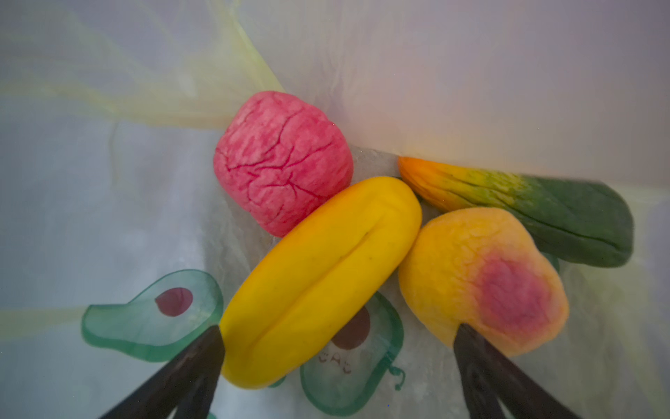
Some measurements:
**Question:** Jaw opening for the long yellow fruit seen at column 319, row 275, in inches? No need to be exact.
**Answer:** Approx. 2 in

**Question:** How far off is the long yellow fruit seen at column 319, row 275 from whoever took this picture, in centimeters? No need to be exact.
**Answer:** Approx. 10 cm

